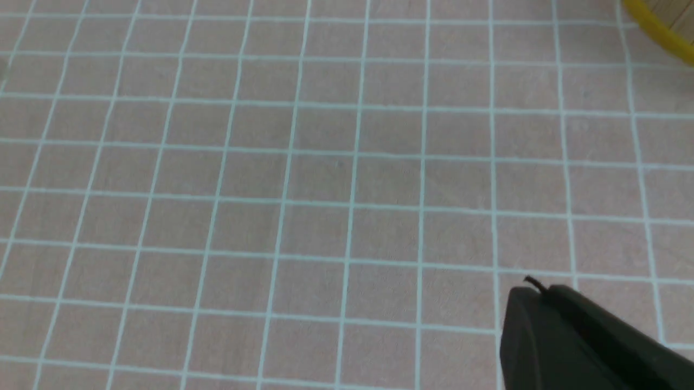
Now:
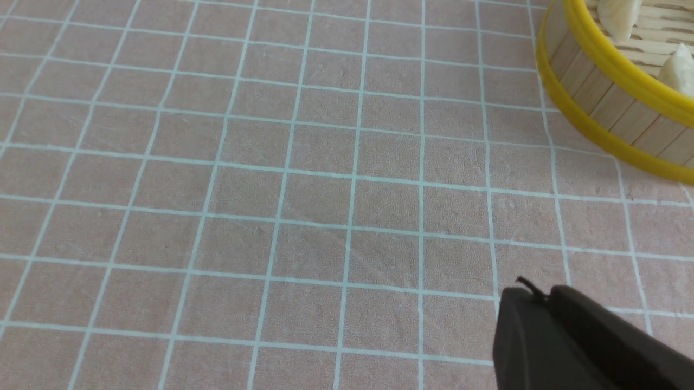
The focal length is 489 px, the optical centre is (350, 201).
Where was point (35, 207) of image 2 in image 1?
[147, 152]
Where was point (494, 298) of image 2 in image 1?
[567, 216]
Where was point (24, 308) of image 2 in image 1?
[150, 238]
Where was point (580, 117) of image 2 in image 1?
[659, 30]
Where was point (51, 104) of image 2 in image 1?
[147, 59]
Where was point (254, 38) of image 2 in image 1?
out of view
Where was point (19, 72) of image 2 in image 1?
[114, 30]
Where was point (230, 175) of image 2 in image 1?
[309, 114]
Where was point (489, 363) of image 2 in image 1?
[561, 275]
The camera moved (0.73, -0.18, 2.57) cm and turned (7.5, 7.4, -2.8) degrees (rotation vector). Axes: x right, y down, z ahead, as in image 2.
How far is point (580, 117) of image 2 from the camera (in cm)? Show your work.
Match in image 1: (659, 30)
Lens distortion: small
Corrected for the turn = (659, 30) rotated by (-7.5, -7.4, 2.8) degrees = (574, 120)
Shift in x = 574 - 580 = -6 px, too small to triangulate
Estimated depth ≈ 36.3 cm
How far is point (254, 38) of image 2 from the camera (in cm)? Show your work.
Match in image 1: out of view, so can't triangulate
Estimated depth ≈ 39.8 cm
